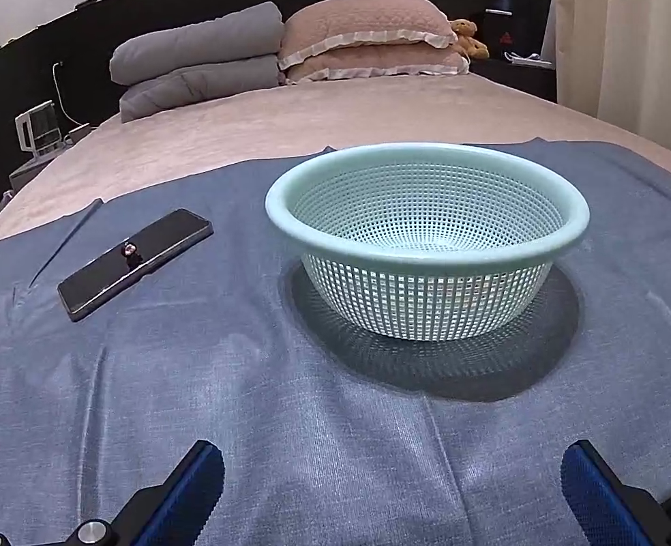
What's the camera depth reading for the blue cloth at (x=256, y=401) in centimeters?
22.2cm

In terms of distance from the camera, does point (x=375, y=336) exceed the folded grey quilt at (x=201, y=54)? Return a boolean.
False

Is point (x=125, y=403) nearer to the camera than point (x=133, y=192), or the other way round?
Point (x=125, y=403)

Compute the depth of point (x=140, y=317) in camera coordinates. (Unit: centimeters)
29.1cm

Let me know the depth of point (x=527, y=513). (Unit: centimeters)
15.5cm

